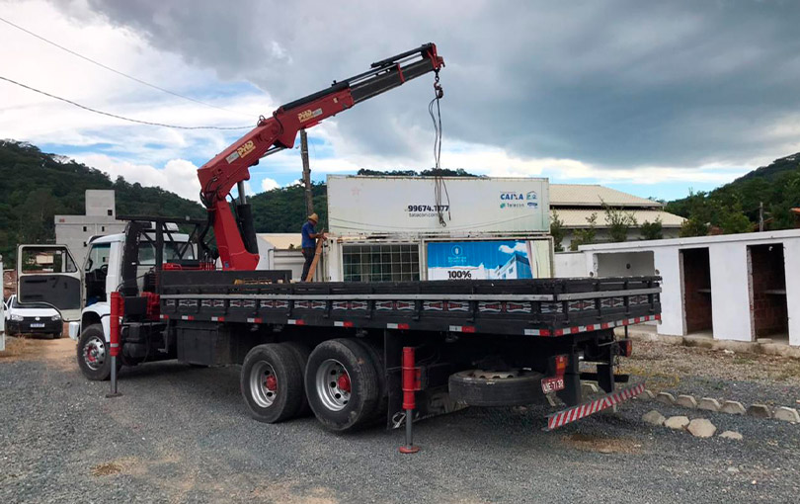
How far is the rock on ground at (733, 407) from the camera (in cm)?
742.8
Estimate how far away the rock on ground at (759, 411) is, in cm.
725.8
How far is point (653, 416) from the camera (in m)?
7.184
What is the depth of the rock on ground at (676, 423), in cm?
690.6
